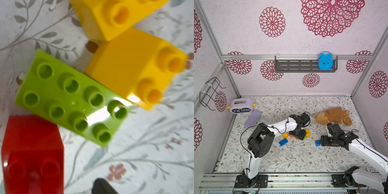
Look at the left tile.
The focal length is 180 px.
Who is nearer to the camera, pixel [165, 188] or the yellow brick at [136, 65]? Reply in plain English.

The yellow brick at [136, 65] sits closer.

So how far away from us is the red brick at [32, 158] in this picture? Measure in cm. Reply in plain English.

Close to 8.1 cm.

Checking: how far is the lime green brick at [71, 98] from my camera right now? Measure in cm. Reply in plain English.

The camera is 9.7 cm from the lime green brick at [71, 98].

How far is the yellow brick at [136, 65] located from pixel [32, 32]? Measure in cm. Reply in plain English.

approx 5.8 cm

Where along the depth axis is pixel [13, 94], counting from the camera? Measure in cm. Reply in plain English.

Its depth is about 10.1 cm.

How far is pixel [165, 188] located from the red brick at [32, 158]? Measure in cm. Reply in plain English.

Around 12.2 cm, point to point.

